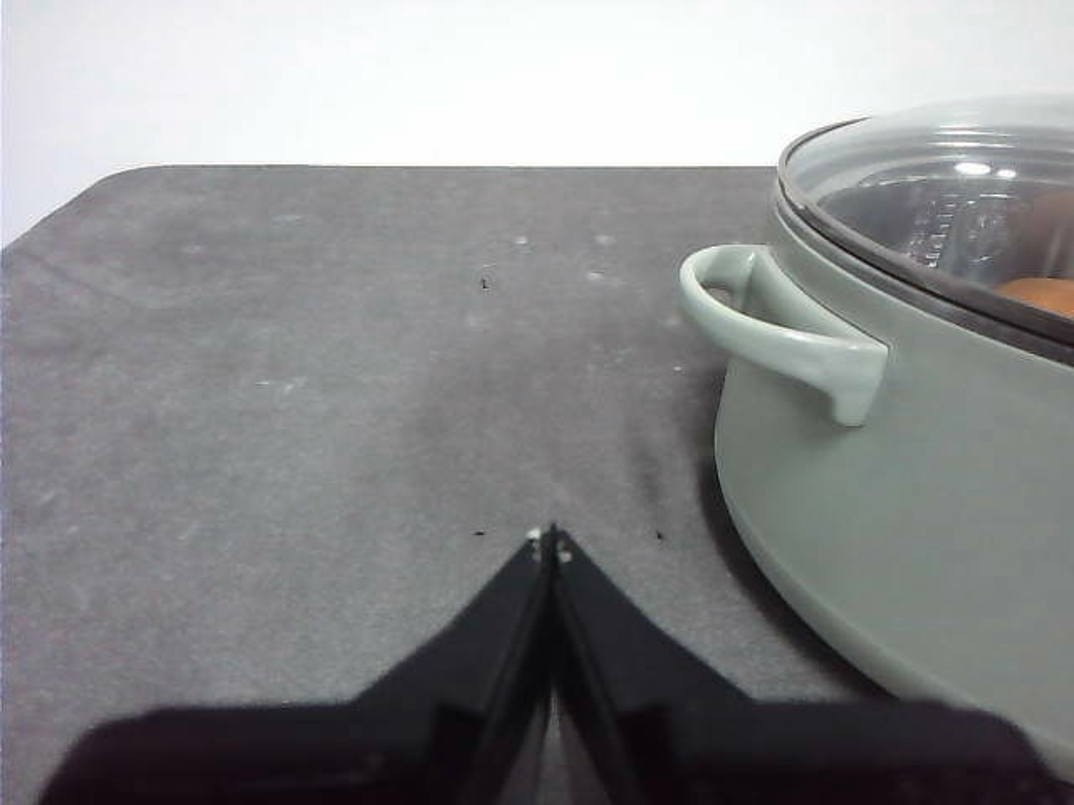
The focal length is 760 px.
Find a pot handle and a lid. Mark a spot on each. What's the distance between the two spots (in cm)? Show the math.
Pot handle: at (829, 356), depth ≈ 19.3 cm
Lid: at (952, 193), depth ≈ 31.9 cm
Gap in the image plane ≈ 12.3 cm
Depth gap = 31.9 - 19.3 = 12.6 cm
Distance = √(gap in the image plane² + depth gap²) = √(12.3² + 12.6²) = 17.6 cm
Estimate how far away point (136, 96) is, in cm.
67.2
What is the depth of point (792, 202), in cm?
23.5
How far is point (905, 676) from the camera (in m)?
0.213
